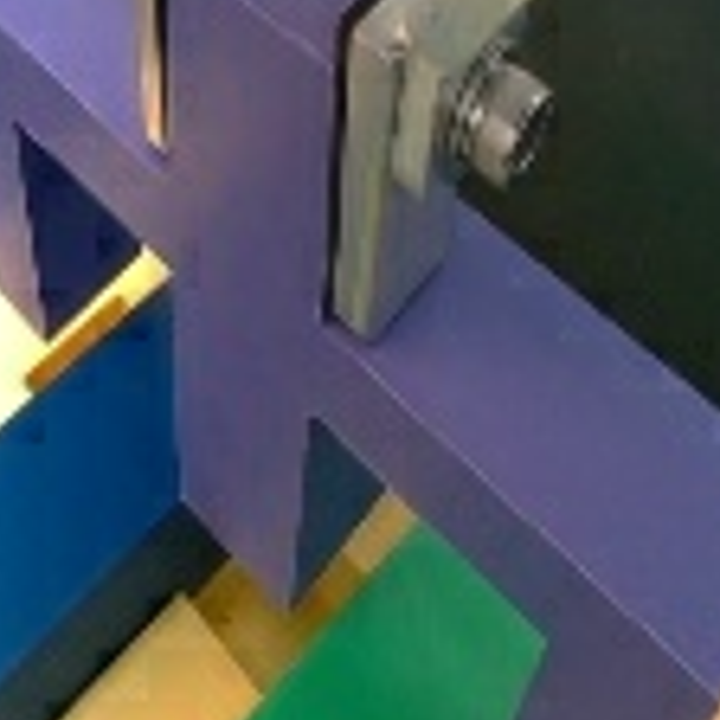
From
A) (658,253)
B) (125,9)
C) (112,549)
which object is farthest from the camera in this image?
(658,253)

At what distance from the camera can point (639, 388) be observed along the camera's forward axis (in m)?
0.146

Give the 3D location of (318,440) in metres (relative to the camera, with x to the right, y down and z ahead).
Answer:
(-0.007, 0.010, 0.168)

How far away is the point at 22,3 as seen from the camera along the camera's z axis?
0.562 feet

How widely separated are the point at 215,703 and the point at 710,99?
173 mm

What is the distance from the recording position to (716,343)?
0.293 metres

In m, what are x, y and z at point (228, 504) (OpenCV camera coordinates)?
(-0.026, 0.021, 0.195)

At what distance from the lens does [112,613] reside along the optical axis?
20.8 cm

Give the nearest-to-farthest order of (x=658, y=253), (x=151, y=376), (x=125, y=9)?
(x=125, y=9) < (x=151, y=376) < (x=658, y=253)

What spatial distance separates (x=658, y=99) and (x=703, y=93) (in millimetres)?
13

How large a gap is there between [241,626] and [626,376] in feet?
0.424

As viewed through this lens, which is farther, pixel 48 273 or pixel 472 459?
pixel 48 273

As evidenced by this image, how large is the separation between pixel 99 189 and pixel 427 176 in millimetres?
74

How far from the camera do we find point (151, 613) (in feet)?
0.731

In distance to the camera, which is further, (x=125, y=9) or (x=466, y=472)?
(x=125, y=9)

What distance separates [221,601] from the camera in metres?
0.248

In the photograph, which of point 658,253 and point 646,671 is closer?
point 646,671

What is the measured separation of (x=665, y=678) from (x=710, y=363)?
0.180 metres

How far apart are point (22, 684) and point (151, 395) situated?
0.055 metres

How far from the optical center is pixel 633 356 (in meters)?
0.149

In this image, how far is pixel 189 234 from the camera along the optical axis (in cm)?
15.9

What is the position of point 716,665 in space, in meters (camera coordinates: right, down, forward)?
(0.043, 0.028, 0.127)

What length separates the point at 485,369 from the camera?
0.476 ft
